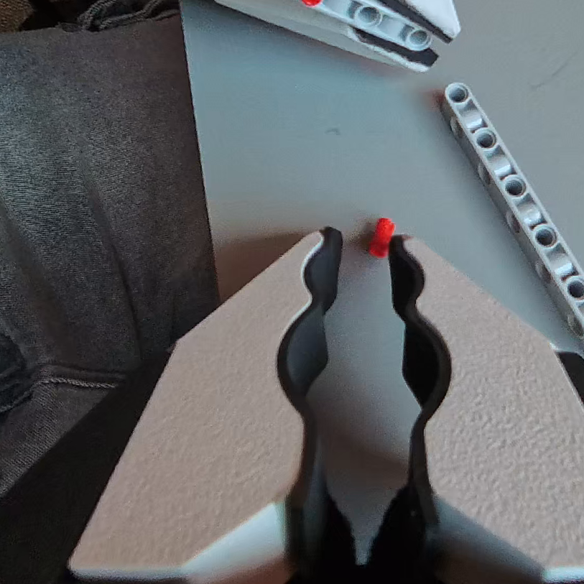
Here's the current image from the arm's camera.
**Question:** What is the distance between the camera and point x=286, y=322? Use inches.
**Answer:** 4.0

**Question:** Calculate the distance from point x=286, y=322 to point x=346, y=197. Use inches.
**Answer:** 2.8

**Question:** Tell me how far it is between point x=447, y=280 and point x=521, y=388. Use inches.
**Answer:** 1.3

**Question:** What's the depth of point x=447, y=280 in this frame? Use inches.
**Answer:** 4.3

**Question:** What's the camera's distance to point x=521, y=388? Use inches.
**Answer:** 3.3

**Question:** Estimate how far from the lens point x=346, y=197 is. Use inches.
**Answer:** 6.4

